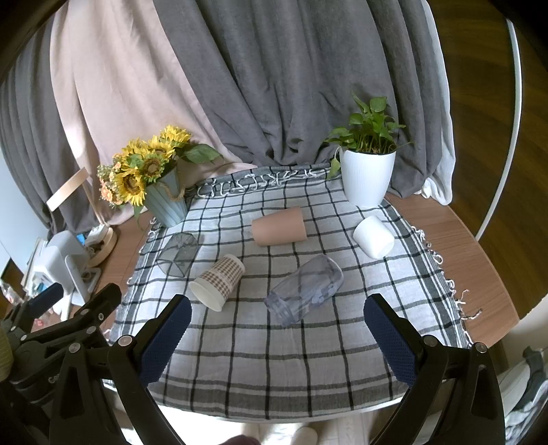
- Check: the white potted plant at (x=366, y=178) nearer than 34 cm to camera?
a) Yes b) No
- b
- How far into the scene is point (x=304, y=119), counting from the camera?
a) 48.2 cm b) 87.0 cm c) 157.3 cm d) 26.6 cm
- a
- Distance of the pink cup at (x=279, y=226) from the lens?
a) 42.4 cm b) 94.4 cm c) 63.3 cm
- a
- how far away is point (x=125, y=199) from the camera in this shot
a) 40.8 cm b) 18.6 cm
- a
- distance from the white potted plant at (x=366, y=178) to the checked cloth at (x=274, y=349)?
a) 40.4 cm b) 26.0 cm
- a
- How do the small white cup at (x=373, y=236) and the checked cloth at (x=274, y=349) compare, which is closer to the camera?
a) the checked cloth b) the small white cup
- a
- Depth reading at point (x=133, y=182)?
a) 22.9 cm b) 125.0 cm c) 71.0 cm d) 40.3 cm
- d
